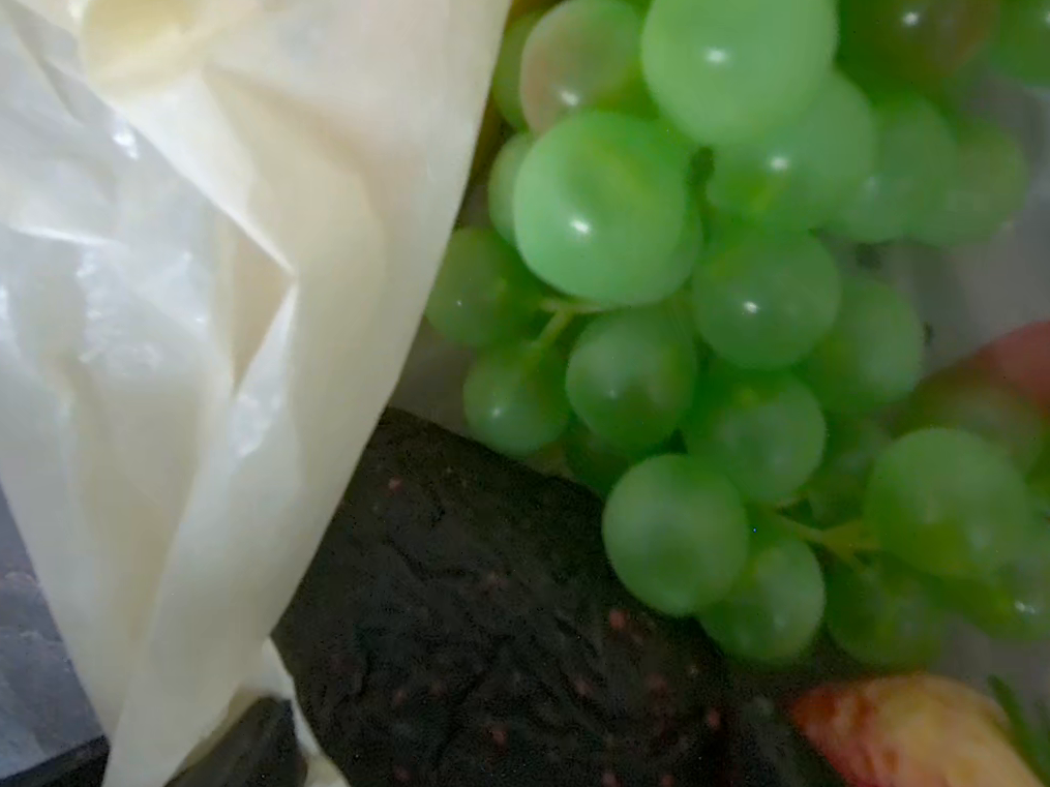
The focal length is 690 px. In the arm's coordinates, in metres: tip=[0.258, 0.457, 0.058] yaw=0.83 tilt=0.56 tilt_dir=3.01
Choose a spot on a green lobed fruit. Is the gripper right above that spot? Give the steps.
Green lobed fruit: at (673, 517)
Spot straight below the gripper: (508, 731)
Offset right in the picture ≈ 0.023 m
Offset up in the picture ≈ 0.029 m
Picture right, in the arm's axes = (cos(yaw), sin(yaw)) = (cos(0.83), sin(0.83)) = (0.675, 0.738)
Picture up, in the arm's axes = (-sin(yaw), cos(yaw)) = (-0.738, 0.675)
Move = offset right × picture right + offset up × picture up = 0.023 × (0.675, 0.738) + 0.029 × (-0.738, 0.675) = (-0.006, 0.037) m
New position = tip + move = (0.258, 0.457) + (-0.006, 0.037) = (0.252, 0.494) m
Length of the move = √((-0.006)² + 0.037²) = 0.037 m
Lined up (within 0.02 m)? 0.037 ≥ 0.02, so no
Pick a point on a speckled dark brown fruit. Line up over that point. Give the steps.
Speckled dark brown fruit: at (508, 702)
Spot straight below the gripper: (508, 731)
Offset right in the picture ≈ 0.001 m
Offset up in the picture ≈ 0.005 m
Picture right, in the arm's axes = (cos(yaw), sin(yaw)) = (cos(0.83), sin(0.83)) = (0.675, 0.738)
Picture up, in the arm's axes = (-sin(yaw), cos(yaw)) = (-0.738, 0.675)
Move = offset right × picture right + offset up × picture up = 0.001 × (0.675, 0.738) + 0.005 × (-0.738, 0.675) = (-0.003, 0.004) m
New position = tip + move = (0.258, 0.457) + (-0.003, 0.004) = (0.255, 0.461) m
Length of the move = √((-0.003)² + 0.004²) = 0.005 m
Lined up before the move (within 0.02 m)? 0.005 < 0.02, so yes
